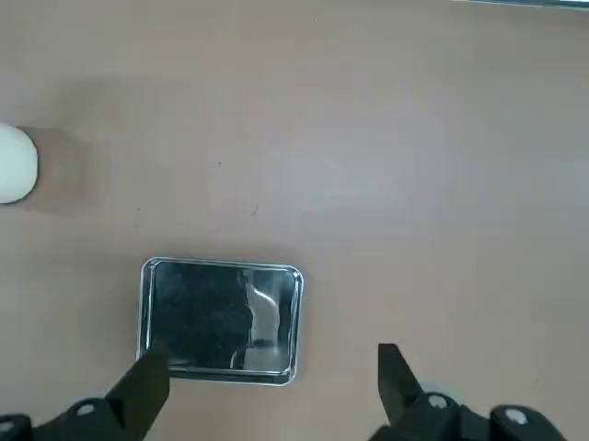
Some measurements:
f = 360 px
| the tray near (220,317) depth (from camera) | 0.593 metres |
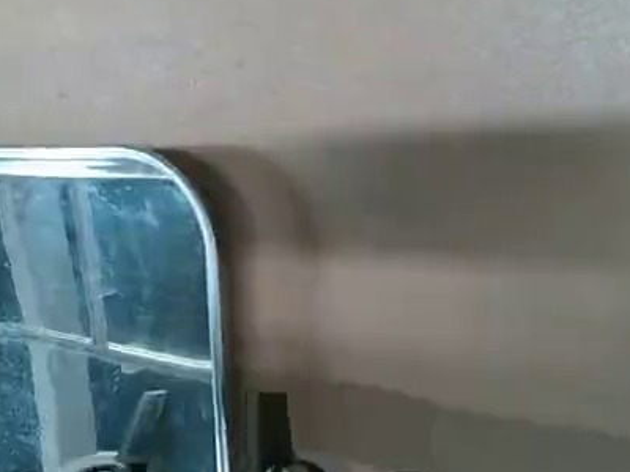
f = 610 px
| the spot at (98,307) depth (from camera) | 0.194 metres |
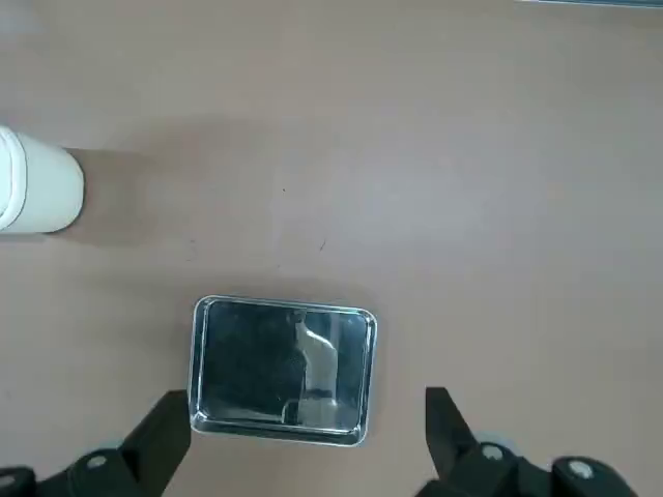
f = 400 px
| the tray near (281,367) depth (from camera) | 0.586 metres |
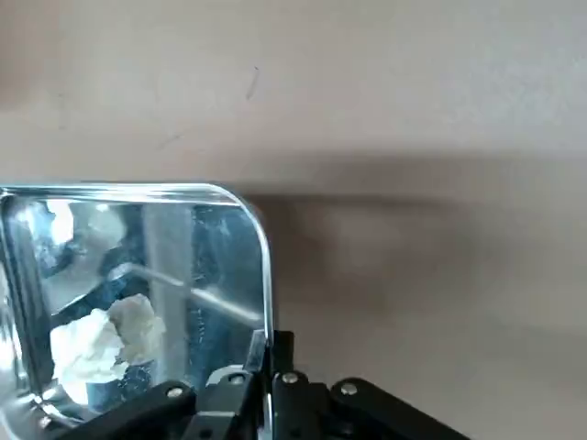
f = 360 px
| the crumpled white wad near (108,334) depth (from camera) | 0.215 metres |
